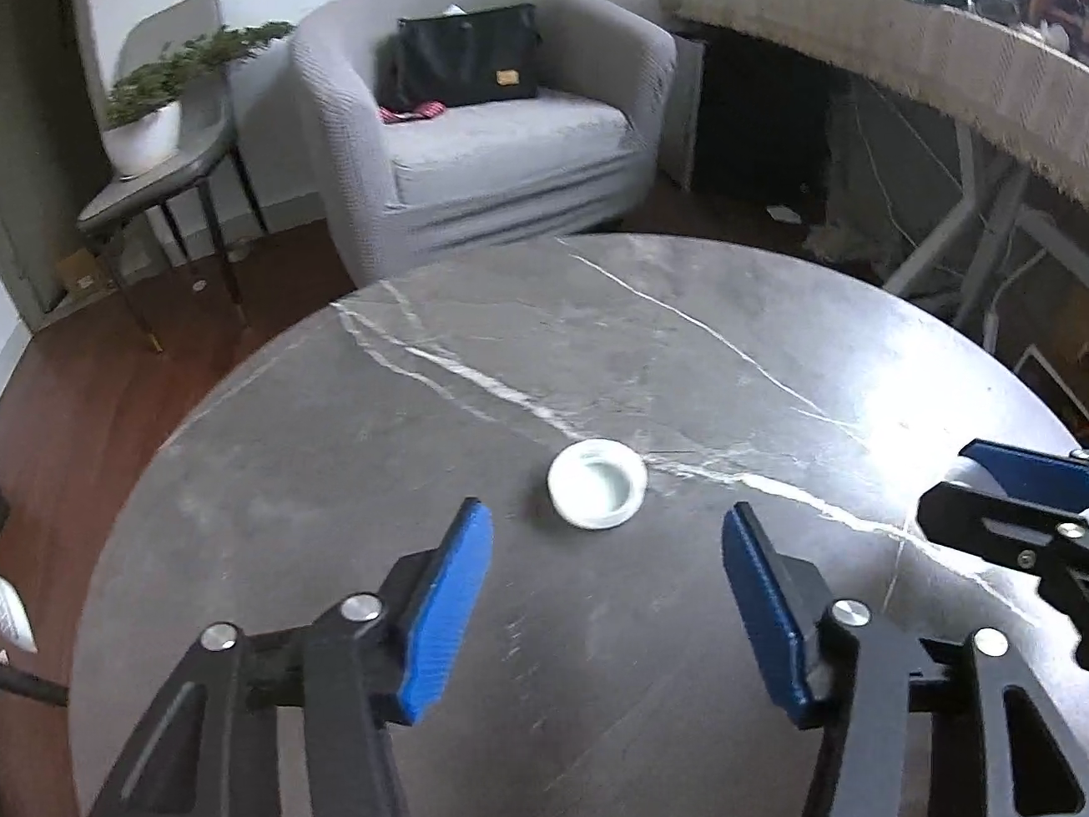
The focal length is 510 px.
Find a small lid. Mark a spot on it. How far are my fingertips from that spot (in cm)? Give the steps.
Where the fingertips would meet: at (601, 512), depth: about 13.1 cm
Small lid: at (597, 484), depth: about 17.1 cm
Forward = object depth - fingertip depth = 17.1 - 13.1 = 4.0 cm
Right of the fingertips: about -0.2 cm
Down from the fingertips: about 0.1 cm
Total distance = sqrt(forward^2 + right^2 + down^2) = sqrt(4.0^2 + (-0.2)^2 + 0.1^2) = 4.0 cm
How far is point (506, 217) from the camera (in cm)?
91.0
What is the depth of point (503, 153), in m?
0.819
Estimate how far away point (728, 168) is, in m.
1.400
